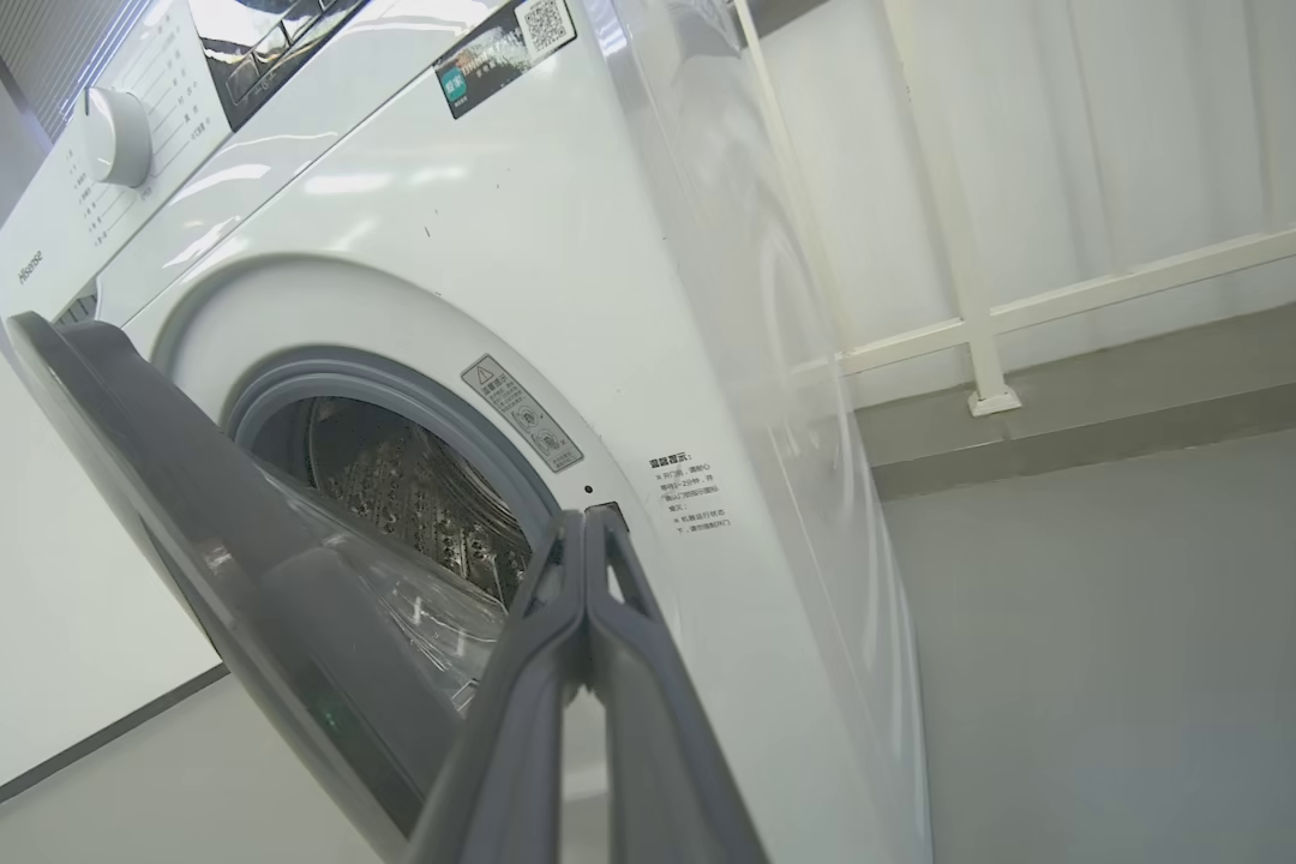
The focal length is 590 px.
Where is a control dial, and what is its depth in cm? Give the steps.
Position in the image: (113, 135)
Opposite edges: (115, 90), (122, 184)
Size in the image = √((122 - 115)² + (184 - 90)²) = 94 px
True size ≈ 5.1 cm
Distance = focal length · true size / size in the image = 590 · 5.1 / 94 = 32.0 cm
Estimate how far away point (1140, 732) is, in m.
0.478
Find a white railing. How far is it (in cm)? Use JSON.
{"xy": [1001, 313], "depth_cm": 82.1}
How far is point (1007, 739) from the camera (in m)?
0.530
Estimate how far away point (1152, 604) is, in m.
0.578
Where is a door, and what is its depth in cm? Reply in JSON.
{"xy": [196, 481], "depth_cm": 17.6}
